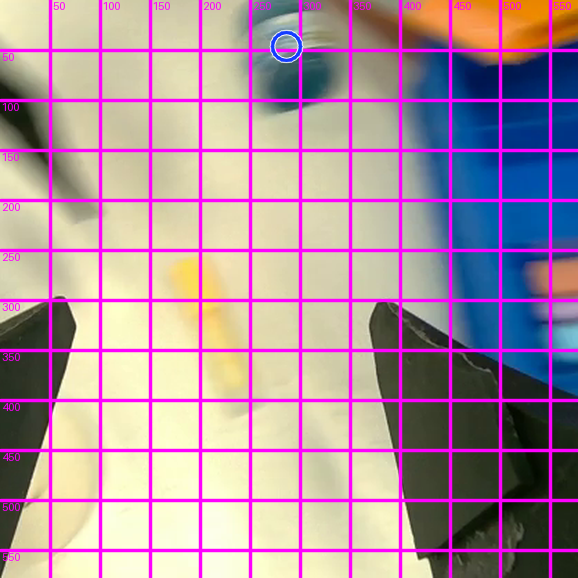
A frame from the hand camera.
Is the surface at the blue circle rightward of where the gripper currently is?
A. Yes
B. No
A
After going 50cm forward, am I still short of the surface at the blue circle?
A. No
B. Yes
A
